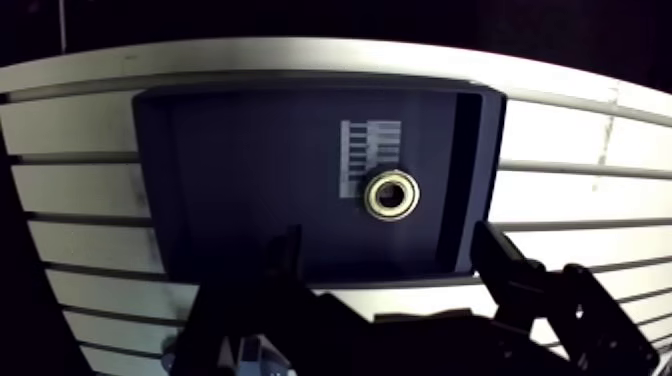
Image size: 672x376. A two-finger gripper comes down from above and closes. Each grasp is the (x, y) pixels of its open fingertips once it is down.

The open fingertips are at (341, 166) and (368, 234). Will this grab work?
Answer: No

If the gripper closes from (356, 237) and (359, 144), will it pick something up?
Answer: No

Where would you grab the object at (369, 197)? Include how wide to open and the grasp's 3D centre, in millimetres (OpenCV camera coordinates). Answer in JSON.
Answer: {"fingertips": [[349, 207], [430, 173]], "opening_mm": 55, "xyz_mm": [43, -1, 239]}

